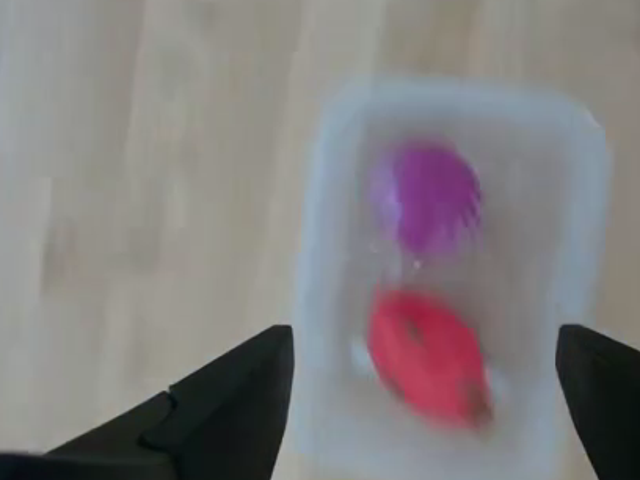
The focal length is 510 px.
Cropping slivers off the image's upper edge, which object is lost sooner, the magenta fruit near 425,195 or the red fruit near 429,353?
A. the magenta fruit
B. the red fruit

A

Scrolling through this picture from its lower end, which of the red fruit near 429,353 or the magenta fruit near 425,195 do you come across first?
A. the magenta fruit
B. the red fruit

B

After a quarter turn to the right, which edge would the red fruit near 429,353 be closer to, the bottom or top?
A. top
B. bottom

B

